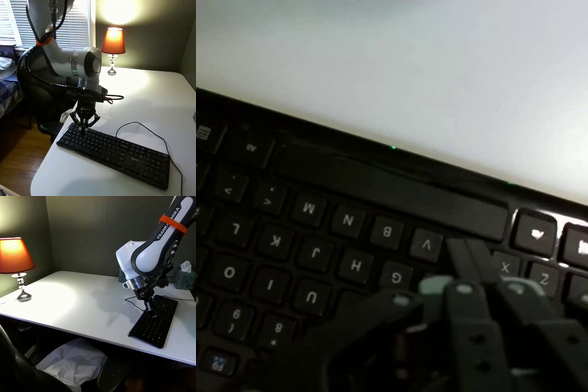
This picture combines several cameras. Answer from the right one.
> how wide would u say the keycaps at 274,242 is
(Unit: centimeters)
1.4 centimetres
